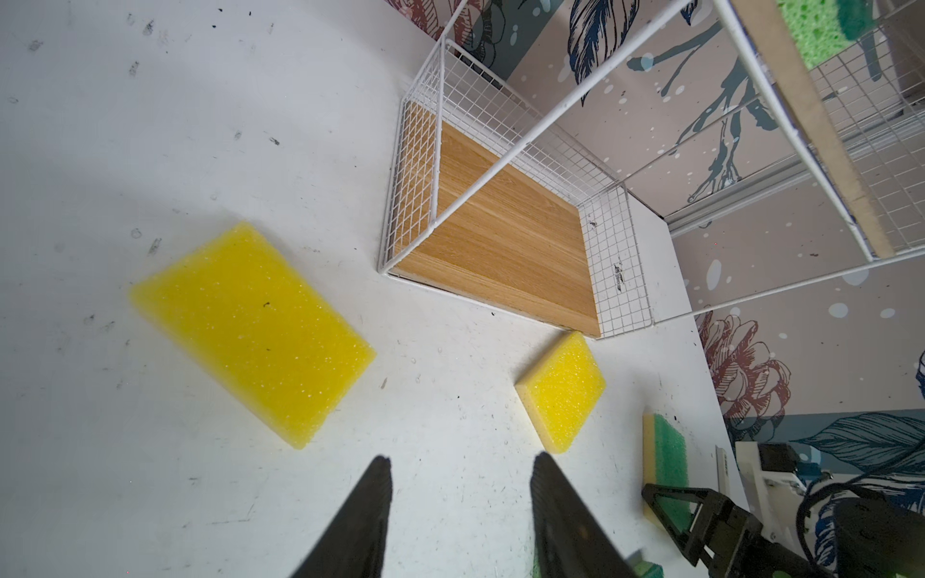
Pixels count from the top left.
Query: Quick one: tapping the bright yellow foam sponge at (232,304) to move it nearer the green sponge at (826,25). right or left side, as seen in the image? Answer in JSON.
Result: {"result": "left"}
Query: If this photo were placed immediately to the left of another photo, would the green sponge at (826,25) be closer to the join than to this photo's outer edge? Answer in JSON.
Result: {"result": "yes"}
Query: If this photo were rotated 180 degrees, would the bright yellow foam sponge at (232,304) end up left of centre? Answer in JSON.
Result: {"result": "no"}
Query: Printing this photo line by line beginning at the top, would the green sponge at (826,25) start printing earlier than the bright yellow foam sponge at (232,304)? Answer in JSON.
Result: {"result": "yes"}
